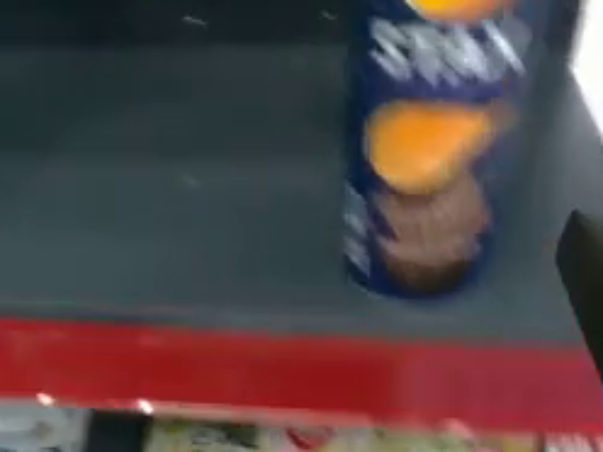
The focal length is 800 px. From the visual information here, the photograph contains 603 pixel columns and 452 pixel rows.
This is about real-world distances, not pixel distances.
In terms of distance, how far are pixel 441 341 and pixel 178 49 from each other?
34.0 cm

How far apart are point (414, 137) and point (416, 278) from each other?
0.068 metres

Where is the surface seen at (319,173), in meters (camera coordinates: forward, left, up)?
(0.449, -0.008, 0.028)

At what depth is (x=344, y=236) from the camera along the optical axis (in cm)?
40.1

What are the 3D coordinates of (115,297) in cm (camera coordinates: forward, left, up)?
(36.0, 8.6, -3.3)

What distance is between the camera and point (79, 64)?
1.880 feet

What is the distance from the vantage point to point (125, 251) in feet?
1.281

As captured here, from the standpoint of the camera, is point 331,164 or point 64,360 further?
point 331,164

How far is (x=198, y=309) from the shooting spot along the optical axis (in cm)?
35.4

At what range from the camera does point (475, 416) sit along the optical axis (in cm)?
34.9

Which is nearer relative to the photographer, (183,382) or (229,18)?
(183,382)

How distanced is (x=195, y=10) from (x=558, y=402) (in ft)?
1.229

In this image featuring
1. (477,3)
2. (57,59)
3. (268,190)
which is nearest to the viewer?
(477,3)

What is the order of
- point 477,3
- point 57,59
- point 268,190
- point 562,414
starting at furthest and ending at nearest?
point 57,59, point 268,190, point 562,414, point 477,3

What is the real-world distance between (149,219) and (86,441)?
453 mm

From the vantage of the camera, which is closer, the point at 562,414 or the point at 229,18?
the point at 562,414

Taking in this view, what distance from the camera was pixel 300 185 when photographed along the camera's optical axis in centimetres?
43.9

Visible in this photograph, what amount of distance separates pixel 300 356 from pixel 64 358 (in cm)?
10.7

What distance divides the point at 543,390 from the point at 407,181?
10.8 cm

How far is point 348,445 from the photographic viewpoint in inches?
22.99

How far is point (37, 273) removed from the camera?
375mm

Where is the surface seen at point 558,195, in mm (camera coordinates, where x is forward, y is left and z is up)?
(424, -126, 14)

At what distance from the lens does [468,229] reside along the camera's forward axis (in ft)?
1.073
